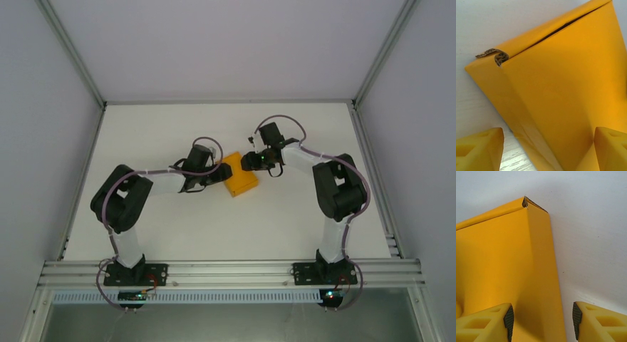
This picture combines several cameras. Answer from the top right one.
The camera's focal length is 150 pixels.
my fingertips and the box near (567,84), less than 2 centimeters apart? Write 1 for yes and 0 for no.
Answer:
0
